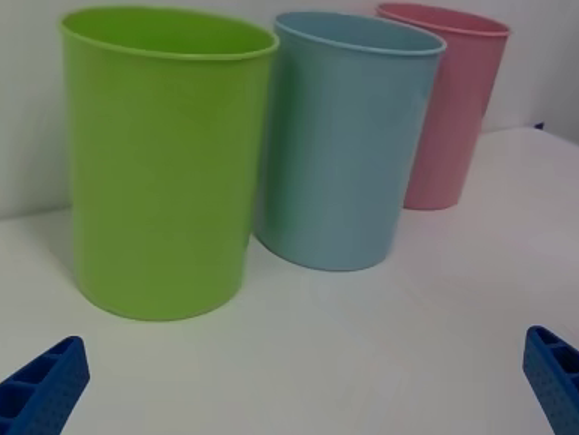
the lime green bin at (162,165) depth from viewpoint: 40.1 centimeters.
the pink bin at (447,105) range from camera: 62.4 centimeters.
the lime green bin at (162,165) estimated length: 25.7 centimeters.
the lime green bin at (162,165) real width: 13.6 centimeters.
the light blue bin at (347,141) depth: 49.7 centimeters.
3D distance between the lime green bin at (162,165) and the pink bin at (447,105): 33.9 centimeters.
